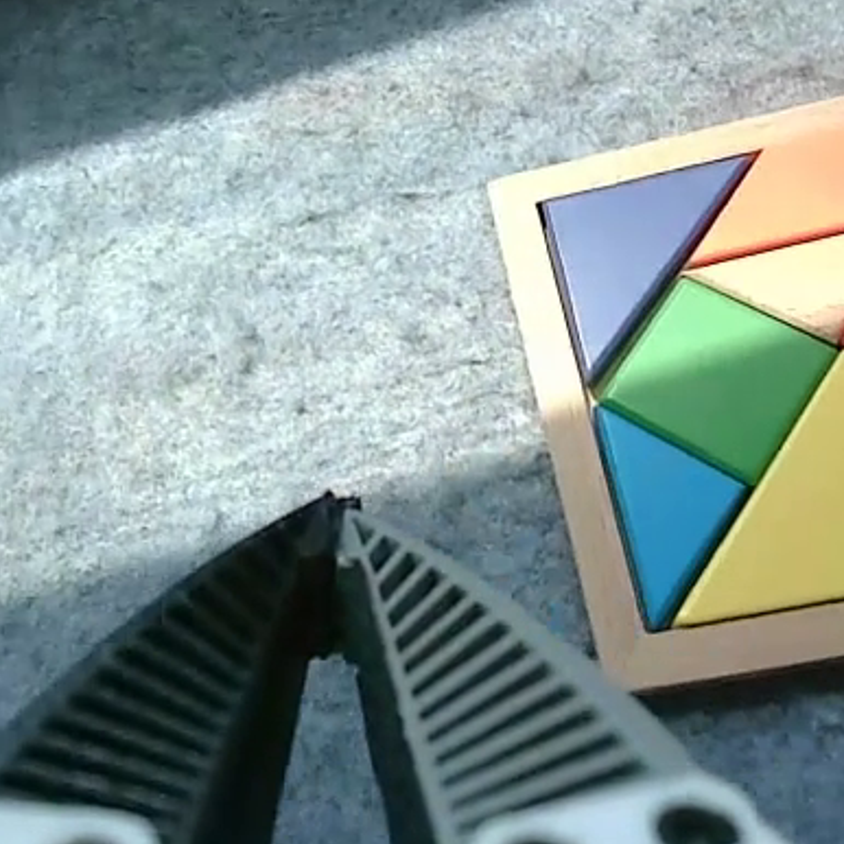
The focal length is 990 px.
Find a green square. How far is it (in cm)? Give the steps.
Pixel: (722, 377)
Edges: (643, 334), (796, 419)
Apparent size = sqrt((796 - 643)^2 + (419 - 334)^2) = 175 px
Real size: about 3.6 cm
Depth = focal length * real size / apparent size = 990 * 3.6 / 175 = 20.4 cm
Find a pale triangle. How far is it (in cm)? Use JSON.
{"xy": [810, 276], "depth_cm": 21.7}
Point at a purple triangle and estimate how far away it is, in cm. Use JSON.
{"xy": [633, 239], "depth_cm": 23.2}
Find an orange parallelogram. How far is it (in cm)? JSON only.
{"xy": [842, 173], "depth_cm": 22.8}
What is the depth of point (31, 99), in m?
0.304
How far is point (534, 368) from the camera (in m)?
0.223
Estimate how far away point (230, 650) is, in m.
0.100
